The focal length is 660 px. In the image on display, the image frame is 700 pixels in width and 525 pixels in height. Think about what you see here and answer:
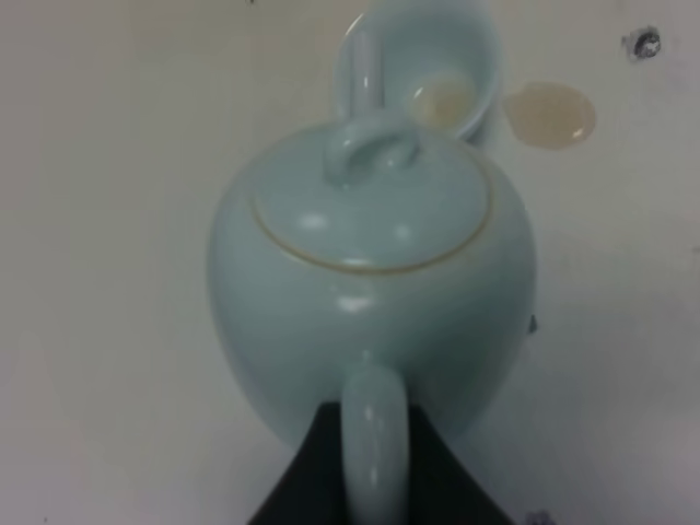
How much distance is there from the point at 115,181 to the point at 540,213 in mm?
195

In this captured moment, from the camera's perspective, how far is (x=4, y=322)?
0.33 meters

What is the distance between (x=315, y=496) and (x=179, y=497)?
7.98 inches

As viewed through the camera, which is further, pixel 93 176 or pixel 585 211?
pixel 93 176

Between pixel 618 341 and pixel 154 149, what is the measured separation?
21.3 cm

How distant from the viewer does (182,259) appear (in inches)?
11.35

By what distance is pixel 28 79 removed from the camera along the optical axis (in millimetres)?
346

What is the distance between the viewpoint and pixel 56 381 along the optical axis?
0.31 meters

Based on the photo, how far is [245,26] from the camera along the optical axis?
295mm

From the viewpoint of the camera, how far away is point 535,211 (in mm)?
231

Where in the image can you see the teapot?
(372, 240)

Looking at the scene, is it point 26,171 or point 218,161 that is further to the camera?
point 26,171

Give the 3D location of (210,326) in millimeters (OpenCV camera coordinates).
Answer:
(-61, 25, 277)

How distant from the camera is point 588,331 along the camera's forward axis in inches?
8.57

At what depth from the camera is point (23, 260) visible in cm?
32.7

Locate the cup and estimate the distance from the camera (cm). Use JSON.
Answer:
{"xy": [432, 65], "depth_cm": 23.6}

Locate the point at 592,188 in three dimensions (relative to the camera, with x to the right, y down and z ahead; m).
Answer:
(0.080, -0.026, 0.225)

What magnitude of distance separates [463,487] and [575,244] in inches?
5.96

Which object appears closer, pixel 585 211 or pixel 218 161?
pixel 585 211
